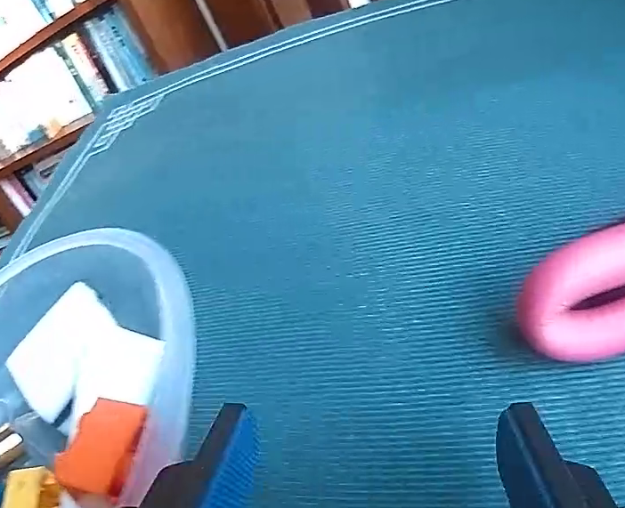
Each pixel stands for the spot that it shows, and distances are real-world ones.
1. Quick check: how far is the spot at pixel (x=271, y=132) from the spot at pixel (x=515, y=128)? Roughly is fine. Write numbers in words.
One hundred fifty-two millimetres.
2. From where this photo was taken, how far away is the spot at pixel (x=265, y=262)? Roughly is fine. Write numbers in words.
Two hundred forty millimetres.
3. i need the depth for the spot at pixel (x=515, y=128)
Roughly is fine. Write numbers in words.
Two hundred thirty-four millimetres.
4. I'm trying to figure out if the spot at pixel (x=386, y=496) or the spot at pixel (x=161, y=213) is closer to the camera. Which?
The spot at pixel (x=386, y=496).
